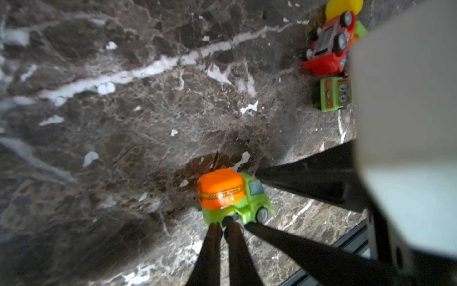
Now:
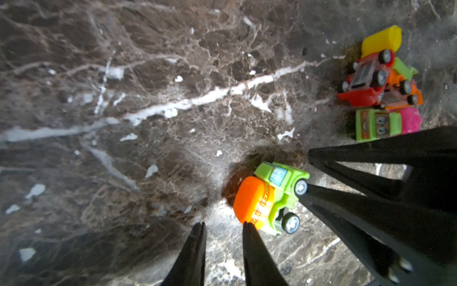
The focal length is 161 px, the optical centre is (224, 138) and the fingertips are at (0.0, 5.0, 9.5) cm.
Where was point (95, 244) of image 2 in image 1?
[27, 248]
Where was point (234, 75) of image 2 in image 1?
[183, 41]
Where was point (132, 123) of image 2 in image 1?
[53, 103]
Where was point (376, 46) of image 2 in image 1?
[338, 8]
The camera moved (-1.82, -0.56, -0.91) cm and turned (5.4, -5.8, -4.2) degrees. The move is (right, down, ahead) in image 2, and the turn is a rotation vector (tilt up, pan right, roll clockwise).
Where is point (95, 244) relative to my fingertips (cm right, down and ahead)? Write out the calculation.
Match in image 1: (27, 248)
Lens distortion: small
Corrected for the turn = (27, 248) rotated by (-5.4, 5.8, 4.2) degrees = (46, 244)
Parallax in x = 46 - 95 = -49 px
Pixels from centre = 46 - 224 = -178 px
Depth = (focal length · move right - pixels from centre · move ahead) / parallax = (161 · (-1.82) - (-178) · (-0.91)) / (-49) = (-293.02 - 161.98) / (-49) = -455 / (-49) = 9.3 cm
Right of the camera ≈ -7.5 cm
Down from the camera ≈ 5.7 cm
From the fingertips = (right, down, depth) - fingertips = (-7.5, 5.7, 9.3) - (0.0, 5.0, 9.5) = (-7.5, 0.7, -0.2) cm
Would closing now pinch that exact spot? no
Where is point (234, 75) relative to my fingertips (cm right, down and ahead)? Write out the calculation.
Match in image 1: (183, 41)
Lens distortion: small
Corrected for the turn = (183, 41) rotated by (-5.4, 5.8, 4.2) degrees = (208, 60)
Parallax in x = 208 - 234 = -26 px
Pixels from centre = 208 - 224 = -16 px
Depth = (focal length · move right - pixels from centre · move ahead) / parallax = (161 · (-1.82) - (-16) · (-0.91)) / (-26) = (-293.02 - 14.56) / (-26) = -307.58 / (-26) = 11.8 cm
Right of the camera ≈ 0.7 cm
Down from the camera ≈ -4.4 cm
From the fingertips = (right, down, depth) - fingertips = (0.7, -4.4, 11.8) - (0.0, 5.0, 9.5) = (0.7, -9.4, 2.3) cm
Would closing now pinch that exact spot? no
